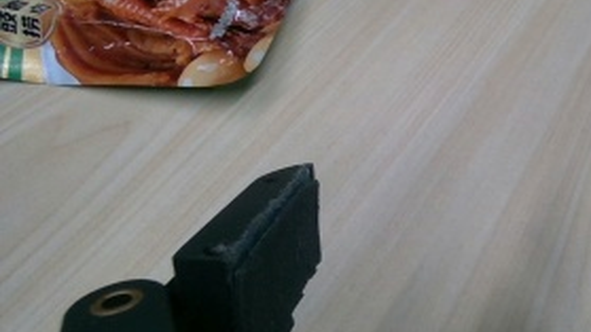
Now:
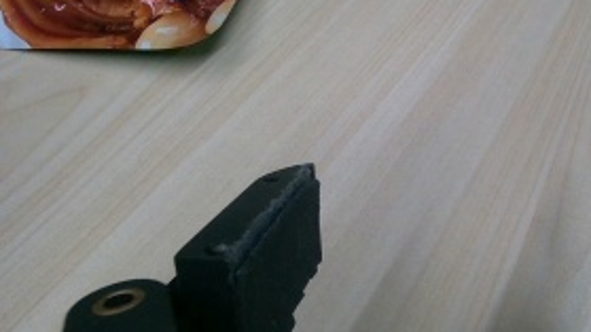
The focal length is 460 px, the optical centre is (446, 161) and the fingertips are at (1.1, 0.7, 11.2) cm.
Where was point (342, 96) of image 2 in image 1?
[374, 131]
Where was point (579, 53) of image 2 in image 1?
out of view
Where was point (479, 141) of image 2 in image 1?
[507, 177]
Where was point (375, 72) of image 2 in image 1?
[406, 108]
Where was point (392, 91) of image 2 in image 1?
[423, 127]
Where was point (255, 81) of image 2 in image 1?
[290, 116]
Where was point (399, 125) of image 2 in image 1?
[429, 161]
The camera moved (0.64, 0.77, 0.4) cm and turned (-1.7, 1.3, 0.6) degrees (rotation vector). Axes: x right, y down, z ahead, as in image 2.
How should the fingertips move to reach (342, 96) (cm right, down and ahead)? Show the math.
Same point in image 1: (374, 131)
Lens distortion: small
With the camera's turn undone = (374, 131) rotated by (1.7, -1.3, -0.6) degrees = (363, 118)
Disparity in y = 118 − 96 = 22 px
Pixels from centre = 118 − 161 = -43 px
Depth = (focal length × move down − pixels from centre × move ahead) / disparity = (460 × 0.77 − (-43) × 0.4) / 22 = (354.2 − (-17.2)) / 22 = 371.4 / 22 = 16.9 cm
Right of the camera = (x − centre x) × depth / focal length = (342 − 446) × 16.9 / 460 = -3.8 cm
Down from the camera = (y − centre y) × depth / focal length = (96 − 161) × 16.9 / 460 = -2.4 cm
From the fingertips = (right, down, depth) − fingertips = (-3.8, -2.4, 16.9) − (1.1, 0.7, 11.2) = (-4.9, -3.1, 5.7) cm
Would closing now pinch that exact spot? no
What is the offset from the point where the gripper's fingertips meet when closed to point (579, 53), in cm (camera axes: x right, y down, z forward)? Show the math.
Same point in image 1: out of view, so can't triangulate
Depth by eye ≈ 18.2 cm
Right of the camera = (x − centre x) × depth / focal length = (579 − 446) × 18.2 / 460 = 5.3 cm
Down from the camera = (y − centre y) × depth / focal length = (53 − 161) × 18.2 / 460 = -4.3 cm
From the fingertips = (right, down, depth) − fingertips = (5.3, -4.3, 18.2) − (1.1, 0.7, 11.2) = (4.2, -5.0, 7.0) cm
Would closing now pinch that exact spot? no
